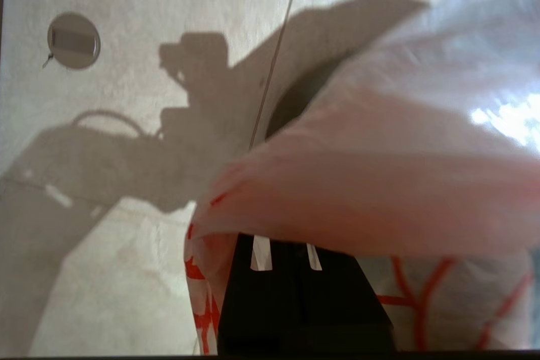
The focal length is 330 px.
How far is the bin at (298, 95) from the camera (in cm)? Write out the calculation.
Physical size ~ 11.3 cm
Edge pixels: (266, 133), (332, 57)
Size in the image = sqrt((332 - 266)**2 + (133 - 57)**2) = 101 px
Depth = focal length * physical size / size in the image = 330 * 11.3 / 101 = 36.9 cm
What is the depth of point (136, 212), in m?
0.423
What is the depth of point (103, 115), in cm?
39.2
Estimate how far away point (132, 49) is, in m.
0.372
